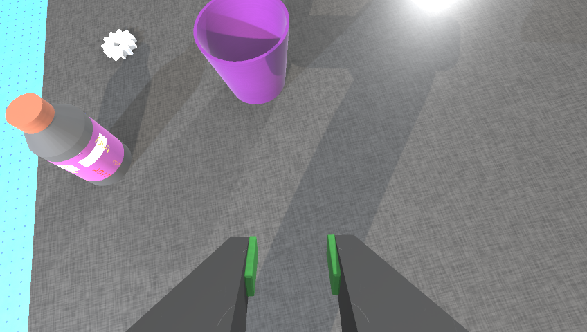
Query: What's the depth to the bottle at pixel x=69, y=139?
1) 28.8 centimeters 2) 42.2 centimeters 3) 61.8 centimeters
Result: 1) 28.8 centimeters
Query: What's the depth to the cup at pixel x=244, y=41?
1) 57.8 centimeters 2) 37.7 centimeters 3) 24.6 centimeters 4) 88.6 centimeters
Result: 2) 37.7 centimeters
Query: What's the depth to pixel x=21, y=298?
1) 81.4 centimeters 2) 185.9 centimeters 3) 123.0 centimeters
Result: 3) 123.0 centimeters
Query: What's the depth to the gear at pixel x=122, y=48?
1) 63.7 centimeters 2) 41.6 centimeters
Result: 2) 41.6 centimeters
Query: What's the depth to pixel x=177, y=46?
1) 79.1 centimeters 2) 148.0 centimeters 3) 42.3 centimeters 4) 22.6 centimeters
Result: 3) 42.3 centimeters
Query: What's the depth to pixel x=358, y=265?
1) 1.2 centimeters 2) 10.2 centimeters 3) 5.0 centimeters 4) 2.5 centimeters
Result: 2) 10.2 centimeters
